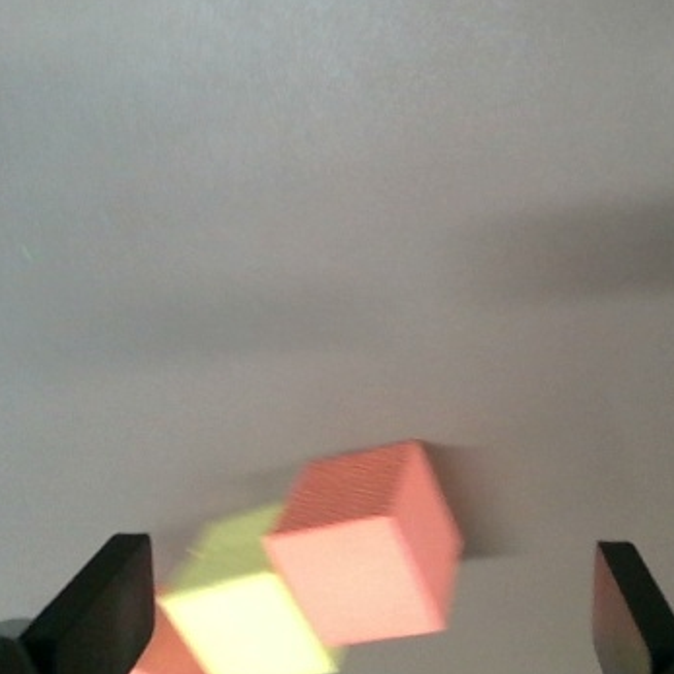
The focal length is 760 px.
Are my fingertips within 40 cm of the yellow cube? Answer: Yes
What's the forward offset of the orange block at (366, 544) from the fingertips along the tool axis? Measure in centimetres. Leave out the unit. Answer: 14.2
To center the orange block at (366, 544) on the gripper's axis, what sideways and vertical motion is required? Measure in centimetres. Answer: left 1.3, down 5.3
